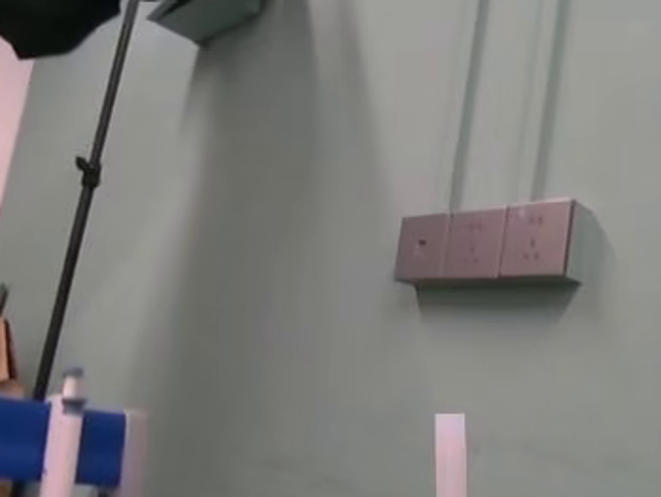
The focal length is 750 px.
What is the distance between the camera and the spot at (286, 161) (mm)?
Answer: ~1323 millimeters.
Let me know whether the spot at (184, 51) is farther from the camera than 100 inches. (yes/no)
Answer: No.
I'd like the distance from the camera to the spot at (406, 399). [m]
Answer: ~0.949 meters.
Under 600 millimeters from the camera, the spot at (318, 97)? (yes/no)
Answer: No.
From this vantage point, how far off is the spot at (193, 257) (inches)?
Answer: ~59.0 inches.
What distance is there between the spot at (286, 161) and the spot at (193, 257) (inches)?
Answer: ~12.2 inches.
